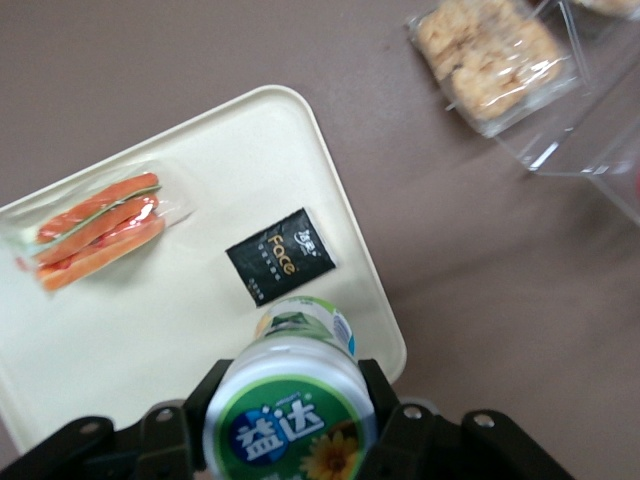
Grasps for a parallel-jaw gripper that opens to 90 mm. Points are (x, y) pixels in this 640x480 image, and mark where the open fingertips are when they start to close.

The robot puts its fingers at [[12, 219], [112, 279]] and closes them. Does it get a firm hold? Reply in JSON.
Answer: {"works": true}

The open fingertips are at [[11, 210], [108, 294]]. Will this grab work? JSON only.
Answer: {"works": true}

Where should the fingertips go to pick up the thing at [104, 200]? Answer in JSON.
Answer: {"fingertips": [[29, 209], [105, 276]]}

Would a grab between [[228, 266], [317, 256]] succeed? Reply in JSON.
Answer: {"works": false, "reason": "finger_hits_object"}

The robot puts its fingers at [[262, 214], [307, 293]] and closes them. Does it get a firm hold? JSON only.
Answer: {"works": true}

